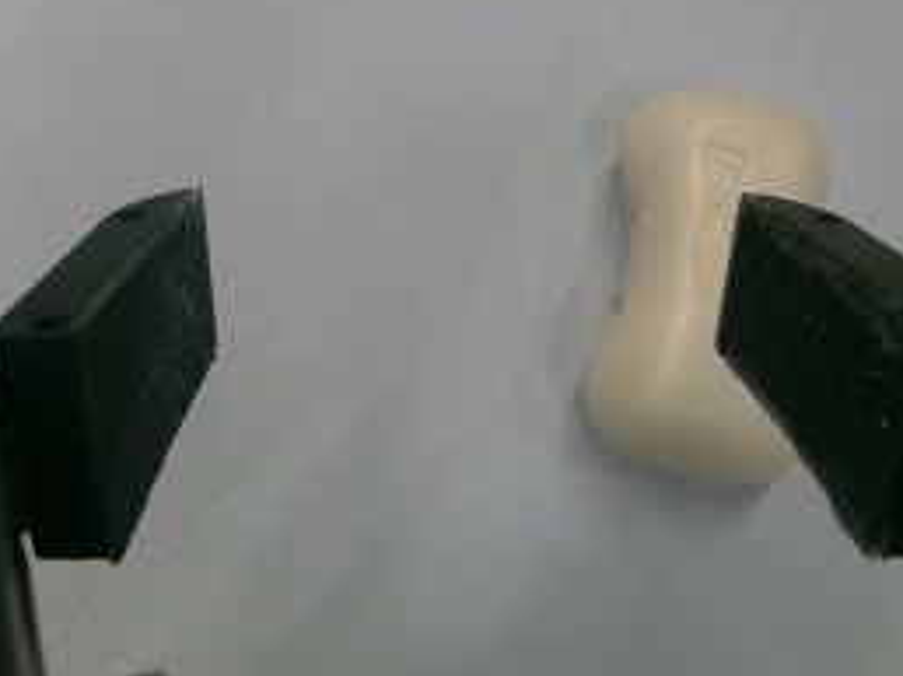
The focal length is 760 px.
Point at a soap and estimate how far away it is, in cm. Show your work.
Position in the image: (701, 299)
Edges: (683, 475), (727, 93)
Size in the image = √((727 − 683)² + (475 − 93)²) = 385 px
Physical size ≈ 9.0 cm
Depth = focal length × physical size ÷ size in the image = 760 × 9.0 ÷ 385 = 17.8 cm
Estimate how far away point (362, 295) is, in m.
0.197
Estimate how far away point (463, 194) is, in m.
0.205
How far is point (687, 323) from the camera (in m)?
0.166
